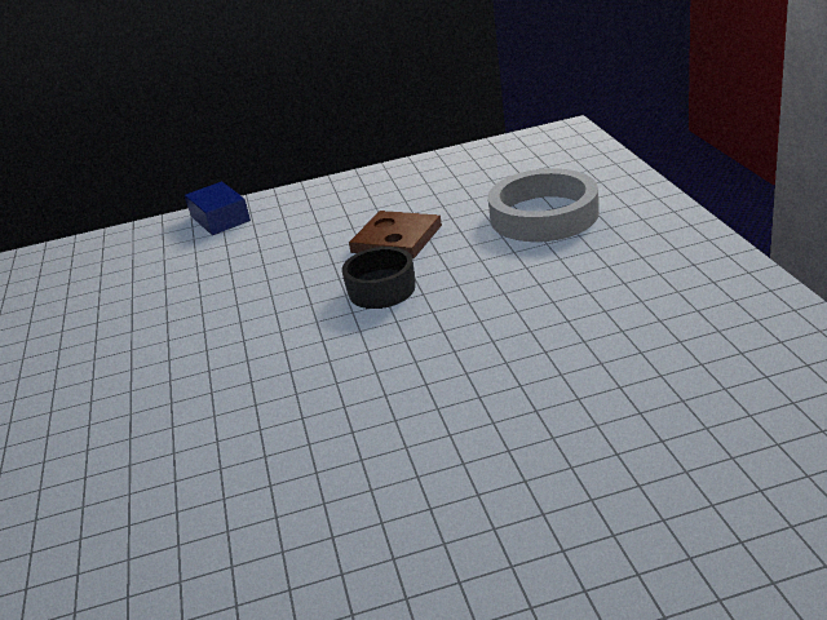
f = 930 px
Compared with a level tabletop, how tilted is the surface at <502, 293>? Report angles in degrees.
0 degrees

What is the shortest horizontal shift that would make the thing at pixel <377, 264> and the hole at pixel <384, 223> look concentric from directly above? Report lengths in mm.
101 mm

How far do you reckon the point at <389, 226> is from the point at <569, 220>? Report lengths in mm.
161 mm

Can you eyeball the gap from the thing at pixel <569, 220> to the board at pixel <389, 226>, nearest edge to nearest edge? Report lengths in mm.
44 mm

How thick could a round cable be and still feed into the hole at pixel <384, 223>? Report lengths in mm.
20 mm

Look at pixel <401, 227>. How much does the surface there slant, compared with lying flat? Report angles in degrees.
3 degrees

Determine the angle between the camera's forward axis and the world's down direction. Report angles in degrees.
58 degrees

